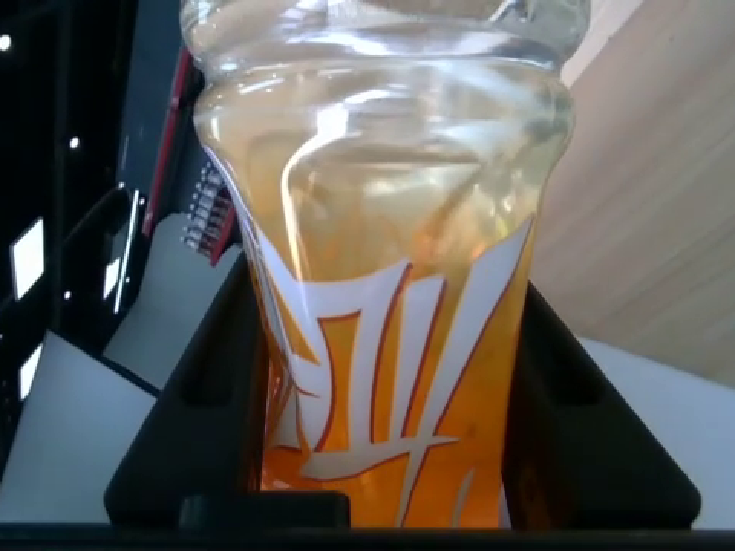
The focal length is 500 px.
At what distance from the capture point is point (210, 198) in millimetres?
2239

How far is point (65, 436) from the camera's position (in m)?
0.674

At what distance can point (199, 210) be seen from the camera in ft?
7.485

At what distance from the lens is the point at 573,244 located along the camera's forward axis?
325mm

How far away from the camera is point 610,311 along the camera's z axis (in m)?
0.279

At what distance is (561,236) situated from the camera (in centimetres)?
34.3

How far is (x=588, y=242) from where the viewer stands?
1.019 feet

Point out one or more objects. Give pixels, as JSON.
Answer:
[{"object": "bottle", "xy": [383, 331]}]

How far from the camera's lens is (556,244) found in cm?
34.2
